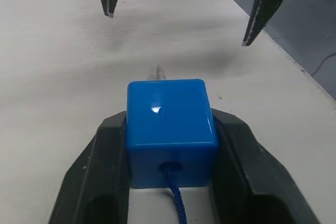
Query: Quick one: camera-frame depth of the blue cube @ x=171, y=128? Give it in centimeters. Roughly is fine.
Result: 8 centimeters, roughly.
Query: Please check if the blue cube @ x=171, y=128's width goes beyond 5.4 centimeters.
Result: No
